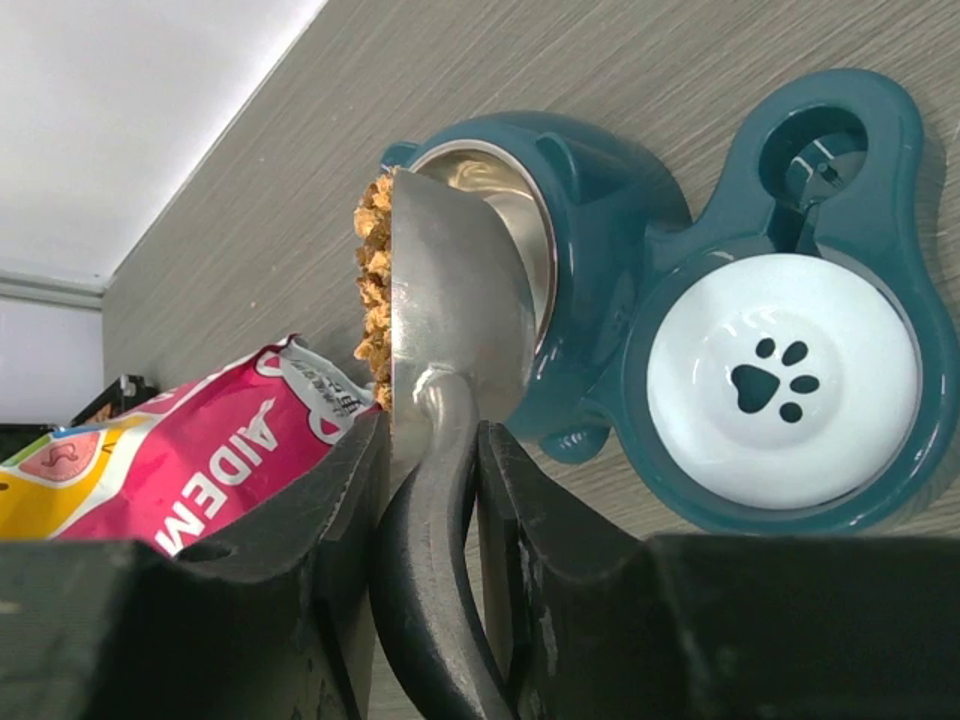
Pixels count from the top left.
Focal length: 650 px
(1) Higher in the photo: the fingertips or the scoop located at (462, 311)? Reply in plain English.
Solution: The scoop located at (462, 311) is higher in the photo.
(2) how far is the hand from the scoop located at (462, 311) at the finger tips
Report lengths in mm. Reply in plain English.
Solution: The distance separating the scoop located at (462, 311) from the fingertips is 35 mm.
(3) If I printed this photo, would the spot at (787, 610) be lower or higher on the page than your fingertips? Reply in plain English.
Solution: The spot at (787, 610) is lower in the photo.
